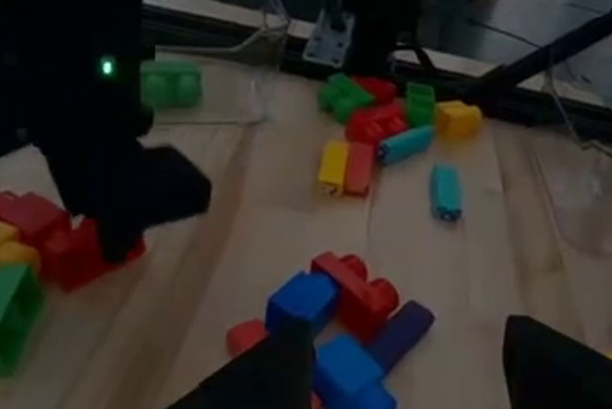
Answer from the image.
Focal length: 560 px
The lateral move that lines the hand up with the red block seen at <69, 254> is 209 mm to the left.
The fingertips would draw level with the red block seen at <69, 254> after a forward move of 251 mm.
